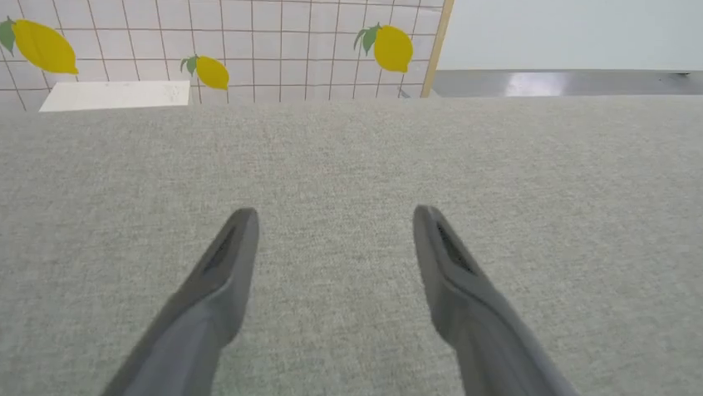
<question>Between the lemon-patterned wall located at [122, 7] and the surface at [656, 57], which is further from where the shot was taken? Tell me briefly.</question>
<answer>The farther one is the surface at [656, 57].</answer>
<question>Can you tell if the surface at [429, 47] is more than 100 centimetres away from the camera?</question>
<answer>No</answer>
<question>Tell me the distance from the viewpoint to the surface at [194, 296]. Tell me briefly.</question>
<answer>The depth is 8.1 centimetres.</answer>
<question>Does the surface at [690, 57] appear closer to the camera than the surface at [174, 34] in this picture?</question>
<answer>No</answer>
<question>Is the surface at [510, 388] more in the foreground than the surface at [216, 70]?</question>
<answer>Yes</answer>
